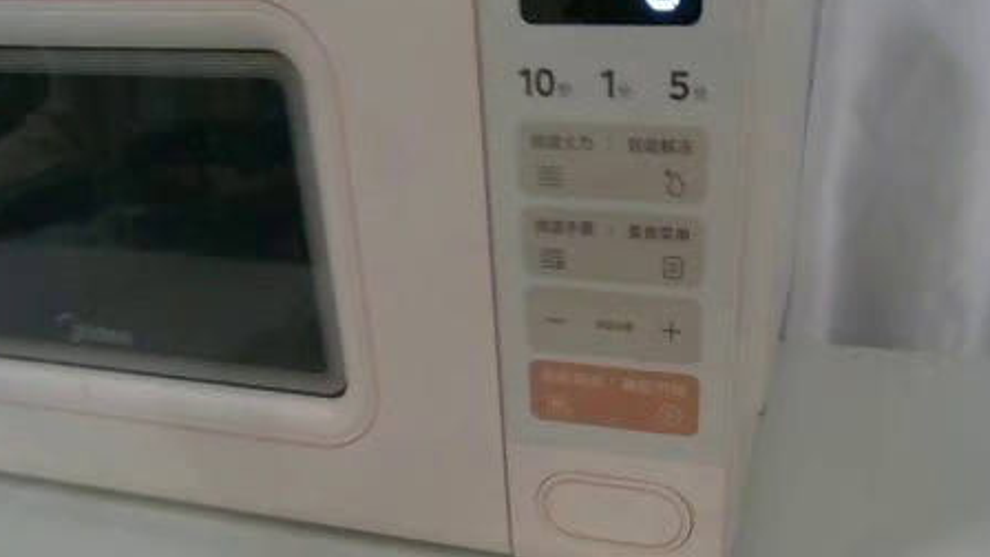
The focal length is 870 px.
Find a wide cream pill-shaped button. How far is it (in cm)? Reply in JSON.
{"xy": [611, 511], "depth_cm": 31.5}
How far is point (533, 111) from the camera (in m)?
0.26
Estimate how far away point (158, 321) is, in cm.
33.8
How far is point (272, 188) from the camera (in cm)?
29.8
